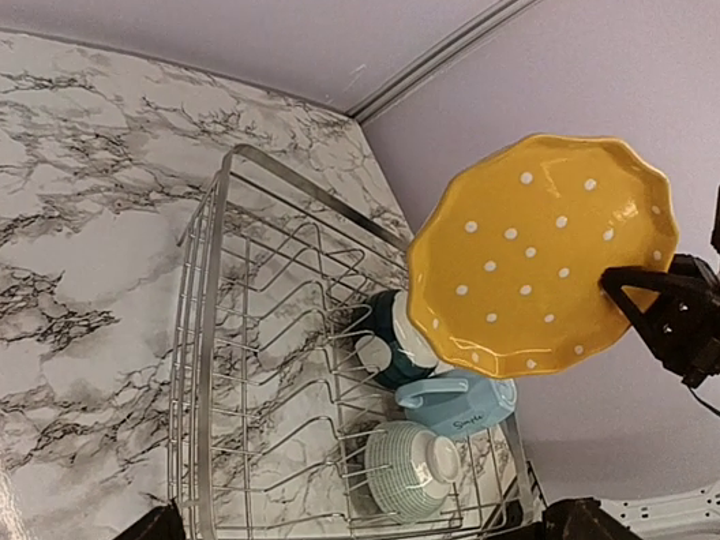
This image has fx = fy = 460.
how far away is the spot at pixel <630, 416> from the camera in this shot
(1) 1106 millimeters (2) 624 millimeters
2
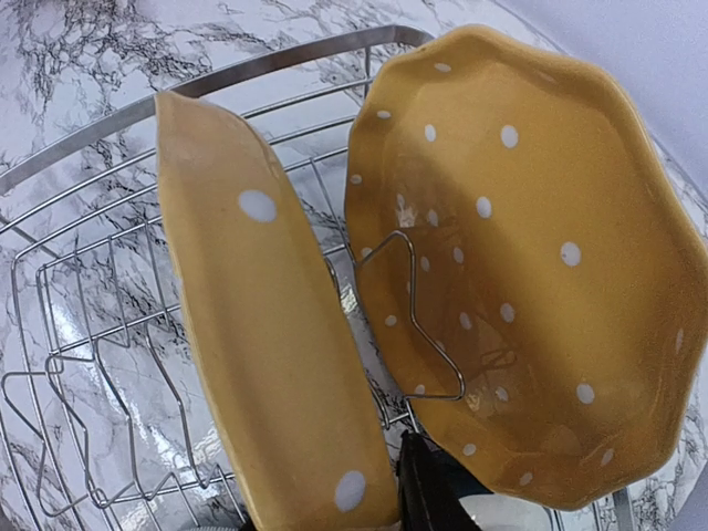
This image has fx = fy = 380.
how far away is the spot at pixel <409, 344> from the camera in this shot
(1) 401 millimeters (2) 215 millimeters
2
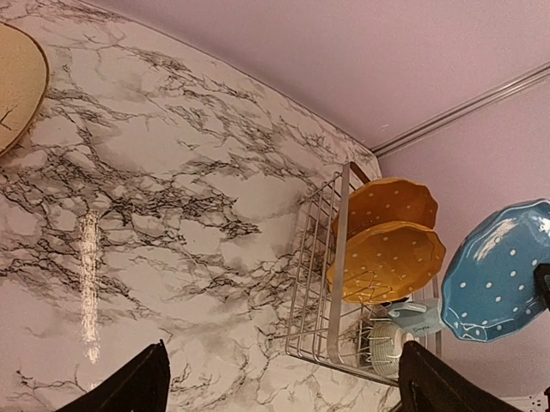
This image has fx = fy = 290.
how far away is the spot at pixel <143, 185> from the camera in this shot
(1) 297 millimeters (2) 161 millimeters
1
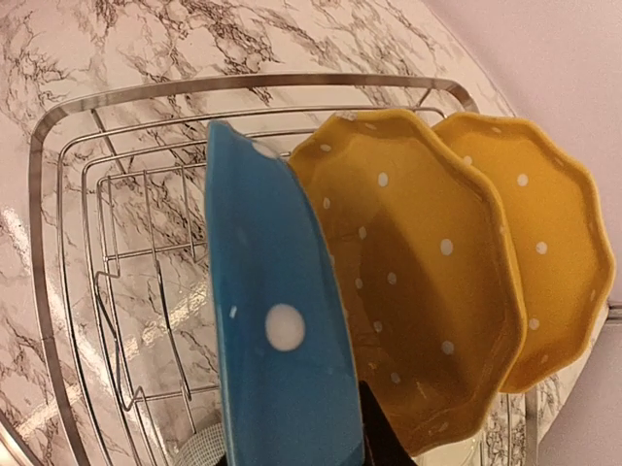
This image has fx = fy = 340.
how far away is the spot at pixel <561, 184> from the camera in this shot
(1) 291 millimeters (2) 43 millimeters (3) 153 millimeters (4) 81 millimeters
3
